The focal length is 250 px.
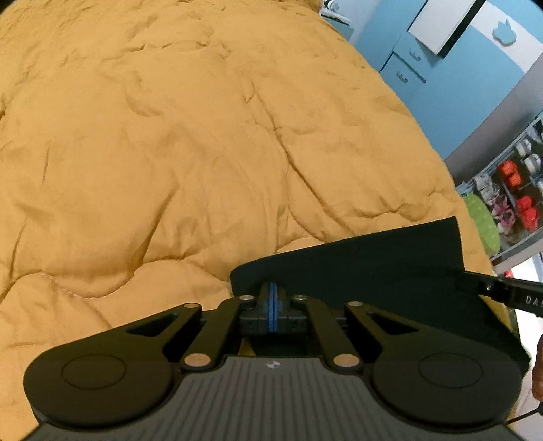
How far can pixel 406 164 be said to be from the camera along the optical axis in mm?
276

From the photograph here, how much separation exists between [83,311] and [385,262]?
0.20 metres

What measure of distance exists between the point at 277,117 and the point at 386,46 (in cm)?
167.5

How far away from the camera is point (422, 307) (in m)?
0.17

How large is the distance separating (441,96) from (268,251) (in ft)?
4.59

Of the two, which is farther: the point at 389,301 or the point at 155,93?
the point at 155,93

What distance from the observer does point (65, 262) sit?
0.393 feet

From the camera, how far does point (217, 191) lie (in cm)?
18.1

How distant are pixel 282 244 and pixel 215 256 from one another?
49mm

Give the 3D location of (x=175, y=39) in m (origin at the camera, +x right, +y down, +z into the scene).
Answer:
(-0.151, -0.288, 0.290)

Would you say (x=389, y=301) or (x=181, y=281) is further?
(x=389, y=301)

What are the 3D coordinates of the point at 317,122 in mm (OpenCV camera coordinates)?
(50, -115, 261)

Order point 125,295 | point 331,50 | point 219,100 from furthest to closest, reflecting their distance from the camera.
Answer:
point 331,50
point 219,100
point 125,295

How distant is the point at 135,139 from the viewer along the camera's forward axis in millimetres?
180

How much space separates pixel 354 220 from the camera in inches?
8.18

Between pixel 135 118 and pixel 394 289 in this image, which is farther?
pixel 135 118

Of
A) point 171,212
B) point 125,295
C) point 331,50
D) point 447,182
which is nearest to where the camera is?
point 125,295

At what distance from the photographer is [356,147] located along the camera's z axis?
260 mm

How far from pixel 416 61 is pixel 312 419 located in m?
1.67

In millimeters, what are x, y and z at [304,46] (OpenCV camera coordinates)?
(61, -340, 389)

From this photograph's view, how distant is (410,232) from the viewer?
0.574 feet

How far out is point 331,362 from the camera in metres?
0.06

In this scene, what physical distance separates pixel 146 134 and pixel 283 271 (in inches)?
6.26
